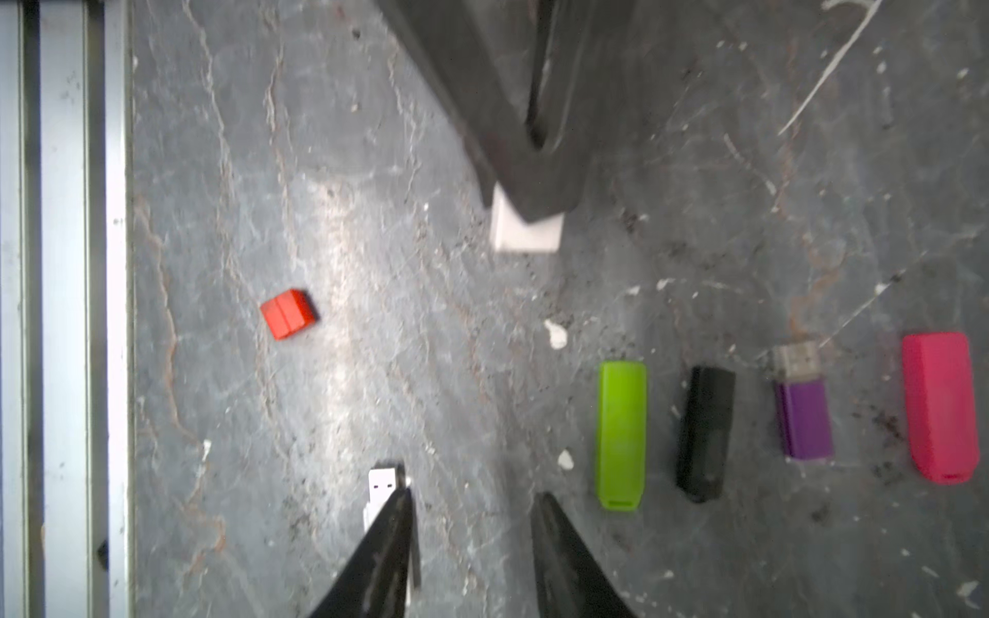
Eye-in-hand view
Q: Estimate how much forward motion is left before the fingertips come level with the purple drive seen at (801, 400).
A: about 5.3 cm
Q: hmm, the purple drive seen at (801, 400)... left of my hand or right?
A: right
